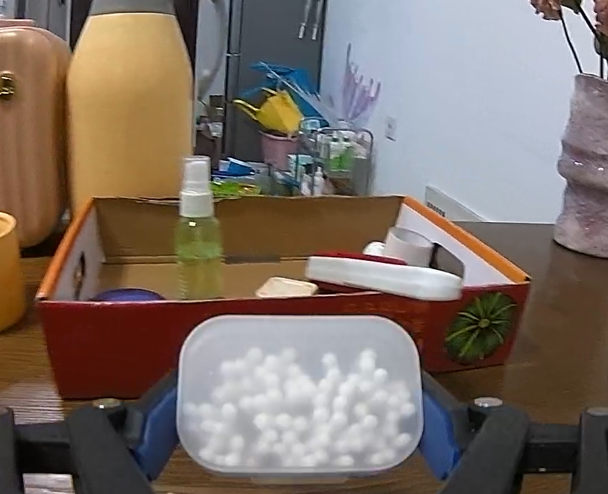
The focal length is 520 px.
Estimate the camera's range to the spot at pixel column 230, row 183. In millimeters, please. 2838 mm.
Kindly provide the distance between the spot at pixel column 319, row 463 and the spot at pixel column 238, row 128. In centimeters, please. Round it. 305 cm.
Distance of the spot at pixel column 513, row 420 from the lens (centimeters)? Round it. 10 cm.
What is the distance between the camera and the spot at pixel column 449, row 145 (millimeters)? 1515 mm.
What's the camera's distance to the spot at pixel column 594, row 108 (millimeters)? 575 mm.
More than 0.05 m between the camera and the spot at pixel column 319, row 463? Yes.
